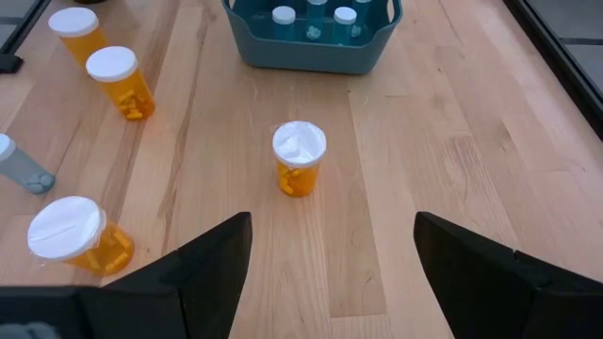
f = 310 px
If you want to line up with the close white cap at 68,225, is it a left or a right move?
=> left
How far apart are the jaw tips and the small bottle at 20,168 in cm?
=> 29.4
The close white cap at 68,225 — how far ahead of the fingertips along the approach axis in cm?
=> 8.2
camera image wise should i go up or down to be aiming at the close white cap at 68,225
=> down
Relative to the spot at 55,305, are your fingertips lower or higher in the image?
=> higher
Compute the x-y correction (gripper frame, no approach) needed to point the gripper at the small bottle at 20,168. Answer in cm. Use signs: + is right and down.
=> [-25.3, 3.3]
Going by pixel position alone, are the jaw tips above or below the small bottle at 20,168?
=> below
